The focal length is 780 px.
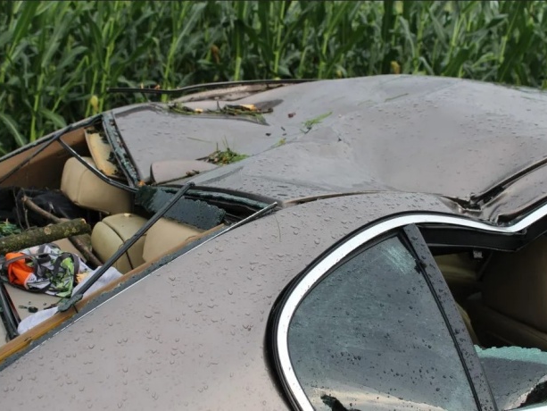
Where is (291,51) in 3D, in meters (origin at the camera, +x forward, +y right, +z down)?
(6.85, 0.16, -1.35)

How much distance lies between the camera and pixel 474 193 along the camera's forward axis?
232cm

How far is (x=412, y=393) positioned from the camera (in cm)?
179

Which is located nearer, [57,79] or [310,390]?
[310,390]

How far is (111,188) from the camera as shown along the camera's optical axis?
2888 millimetres

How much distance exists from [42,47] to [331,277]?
3874 mm

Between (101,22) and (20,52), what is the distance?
2.51 ft

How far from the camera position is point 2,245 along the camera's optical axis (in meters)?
2.22

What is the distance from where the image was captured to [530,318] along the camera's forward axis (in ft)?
8.75

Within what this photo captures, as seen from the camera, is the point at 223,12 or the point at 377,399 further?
the point at 223,12

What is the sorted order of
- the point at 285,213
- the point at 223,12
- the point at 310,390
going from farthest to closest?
the point at 223,12
the point at 285,213
the point at 310,390

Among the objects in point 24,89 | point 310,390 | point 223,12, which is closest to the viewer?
point 310,390

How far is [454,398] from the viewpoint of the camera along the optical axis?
1818 mm

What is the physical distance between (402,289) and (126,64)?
4.15 m

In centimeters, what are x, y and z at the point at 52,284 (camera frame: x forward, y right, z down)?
(238, -68, 24)

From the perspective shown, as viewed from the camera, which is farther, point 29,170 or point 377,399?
point 29,170

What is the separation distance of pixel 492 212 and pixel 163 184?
3.32 ft

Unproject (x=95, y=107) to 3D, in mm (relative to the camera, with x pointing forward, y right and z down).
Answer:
(5442, -1244, -685)

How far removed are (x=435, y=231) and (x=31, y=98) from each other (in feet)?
12.8

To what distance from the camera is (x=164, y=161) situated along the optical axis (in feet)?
8.79

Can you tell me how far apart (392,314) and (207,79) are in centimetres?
503

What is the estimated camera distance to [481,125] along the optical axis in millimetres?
2630

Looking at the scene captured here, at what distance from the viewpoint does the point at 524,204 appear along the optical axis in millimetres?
2216
